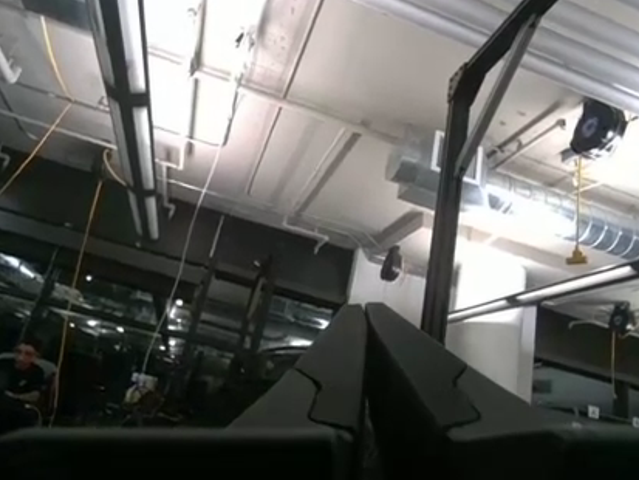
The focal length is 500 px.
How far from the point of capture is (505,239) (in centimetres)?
341.2

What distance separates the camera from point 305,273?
4.221 metres

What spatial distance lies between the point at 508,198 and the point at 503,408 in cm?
284.7

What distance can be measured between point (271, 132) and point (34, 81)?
5.382ft

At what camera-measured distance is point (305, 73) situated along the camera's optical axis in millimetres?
2486

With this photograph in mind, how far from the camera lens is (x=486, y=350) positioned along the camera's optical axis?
12.459ft

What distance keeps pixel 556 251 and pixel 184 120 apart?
8.510 feet

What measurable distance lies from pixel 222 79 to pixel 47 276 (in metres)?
2.205

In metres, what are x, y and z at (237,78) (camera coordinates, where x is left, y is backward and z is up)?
(0.423, -2.578, 0.837)

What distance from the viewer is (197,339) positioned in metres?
3.779

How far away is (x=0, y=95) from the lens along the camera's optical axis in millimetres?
3469

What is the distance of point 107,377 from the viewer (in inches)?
141.76

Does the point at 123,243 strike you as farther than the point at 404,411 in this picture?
Yes

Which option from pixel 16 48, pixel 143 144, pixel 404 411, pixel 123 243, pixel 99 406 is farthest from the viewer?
pixel 123 243

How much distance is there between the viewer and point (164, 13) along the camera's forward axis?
7.511ft

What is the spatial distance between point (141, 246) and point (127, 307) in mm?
491

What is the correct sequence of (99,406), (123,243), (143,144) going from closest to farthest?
(143,144)
(99,406)
(123,243)

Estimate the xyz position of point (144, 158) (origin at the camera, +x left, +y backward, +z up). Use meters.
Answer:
(0.928, -2.655, 0.432)

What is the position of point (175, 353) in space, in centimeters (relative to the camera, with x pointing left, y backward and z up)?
(106.1, -371.5, -83.9)

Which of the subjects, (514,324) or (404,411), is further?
(514,324)

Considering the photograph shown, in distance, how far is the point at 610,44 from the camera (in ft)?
5.296

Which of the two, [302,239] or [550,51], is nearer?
[550,51]

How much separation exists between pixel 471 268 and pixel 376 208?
2.704ft
